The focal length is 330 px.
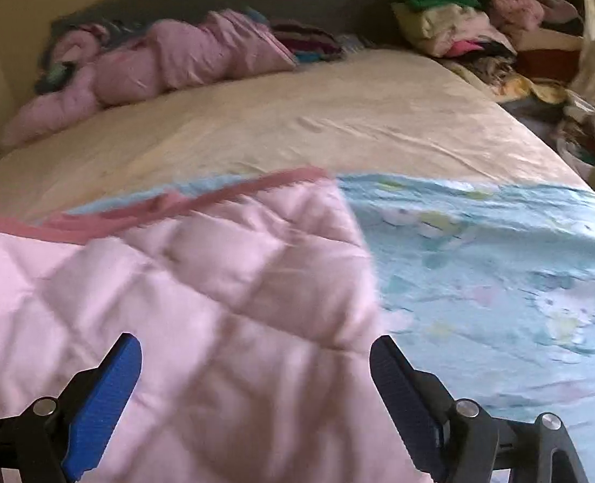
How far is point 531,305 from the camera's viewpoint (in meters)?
0.24

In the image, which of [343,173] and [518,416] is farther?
[343,173]

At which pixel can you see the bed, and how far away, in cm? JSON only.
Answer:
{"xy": [285, 129], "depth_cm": 59.9}

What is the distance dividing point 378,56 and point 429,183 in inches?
41.03

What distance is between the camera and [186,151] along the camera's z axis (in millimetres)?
575

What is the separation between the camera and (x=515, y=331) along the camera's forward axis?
0.22m

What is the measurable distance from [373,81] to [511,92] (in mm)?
692

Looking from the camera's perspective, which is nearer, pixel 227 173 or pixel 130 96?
pixel 227 173

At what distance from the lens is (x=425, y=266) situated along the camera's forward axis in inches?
11.68

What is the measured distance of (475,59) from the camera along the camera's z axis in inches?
40.86

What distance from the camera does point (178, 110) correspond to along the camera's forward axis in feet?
2.75

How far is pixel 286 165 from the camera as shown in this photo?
0.48m

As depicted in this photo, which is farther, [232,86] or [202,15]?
[202,15]

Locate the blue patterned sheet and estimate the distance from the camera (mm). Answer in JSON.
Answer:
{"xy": [528, 287], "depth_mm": 256}

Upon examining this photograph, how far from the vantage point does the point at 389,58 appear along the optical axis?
1.13 meters

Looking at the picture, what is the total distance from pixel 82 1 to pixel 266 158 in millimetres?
2065

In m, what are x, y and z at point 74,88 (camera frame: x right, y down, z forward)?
(-0.885, -0.645, 1.026)

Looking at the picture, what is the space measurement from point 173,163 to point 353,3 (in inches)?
56.28

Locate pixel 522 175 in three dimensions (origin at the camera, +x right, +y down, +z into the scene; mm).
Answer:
(345, -101, 413)
